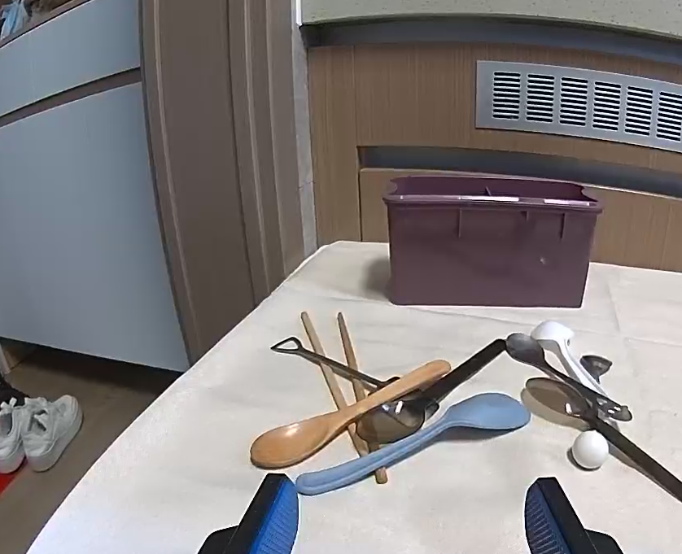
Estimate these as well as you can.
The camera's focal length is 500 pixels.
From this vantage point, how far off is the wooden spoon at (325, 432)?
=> 28.5 cm
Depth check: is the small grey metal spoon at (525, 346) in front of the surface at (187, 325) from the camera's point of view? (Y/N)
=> Y
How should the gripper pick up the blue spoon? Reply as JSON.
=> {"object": "blue spoon", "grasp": "close the fingers across the middle of the handle", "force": "gentle but firm", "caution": "lift straight up slowly so the utensils touching it are not dragged along"}
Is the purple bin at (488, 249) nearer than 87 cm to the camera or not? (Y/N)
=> Y
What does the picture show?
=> Assorted spoons, a pair of wooden sticks and a small white ball lie on a pale-covered table in front of a purple bin, with two blue gripper fingers at the bottom edge.
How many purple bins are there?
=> There is one purple bin.
